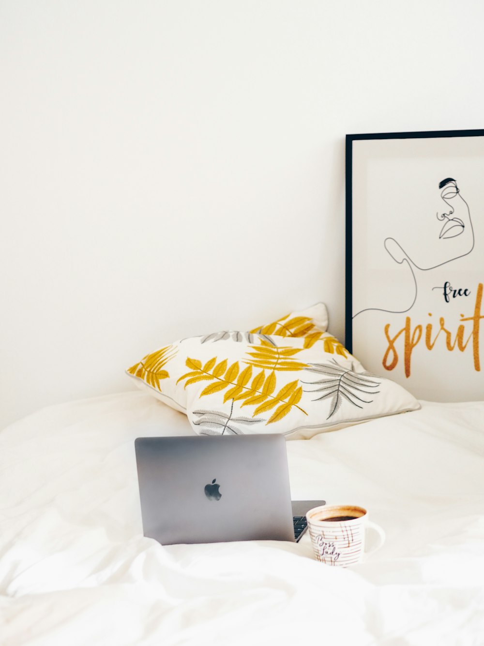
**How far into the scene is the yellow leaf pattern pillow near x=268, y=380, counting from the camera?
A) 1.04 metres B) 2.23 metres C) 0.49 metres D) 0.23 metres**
B

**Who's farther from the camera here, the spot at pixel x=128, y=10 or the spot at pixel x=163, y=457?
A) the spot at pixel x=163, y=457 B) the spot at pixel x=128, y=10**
B

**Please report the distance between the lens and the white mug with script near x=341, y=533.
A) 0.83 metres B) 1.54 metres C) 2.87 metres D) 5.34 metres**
B

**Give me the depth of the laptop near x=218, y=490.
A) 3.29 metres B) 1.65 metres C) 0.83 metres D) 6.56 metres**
B

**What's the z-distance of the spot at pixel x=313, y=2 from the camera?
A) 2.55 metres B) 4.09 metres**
A

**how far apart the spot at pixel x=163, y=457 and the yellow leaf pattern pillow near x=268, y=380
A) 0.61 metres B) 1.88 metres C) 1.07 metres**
A

